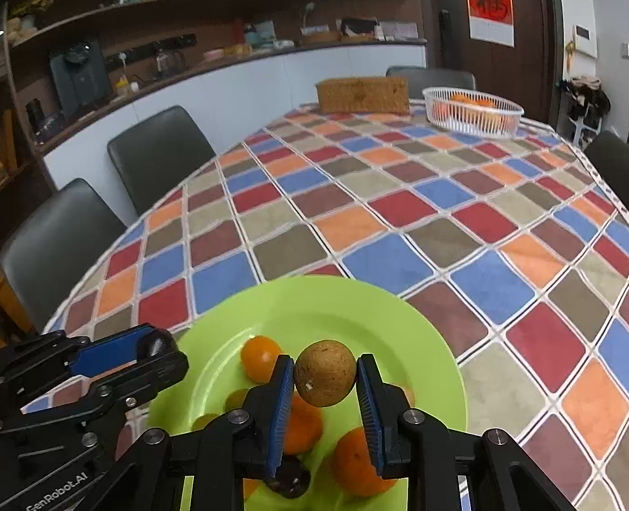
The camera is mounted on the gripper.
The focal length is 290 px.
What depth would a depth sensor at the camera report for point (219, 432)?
0.068m.
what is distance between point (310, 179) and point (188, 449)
0.399m.
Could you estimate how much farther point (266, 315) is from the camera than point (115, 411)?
0.139m.
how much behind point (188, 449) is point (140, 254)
0.293m.
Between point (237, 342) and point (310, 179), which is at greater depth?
Point (310, 179).
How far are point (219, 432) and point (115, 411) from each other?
0.055m.
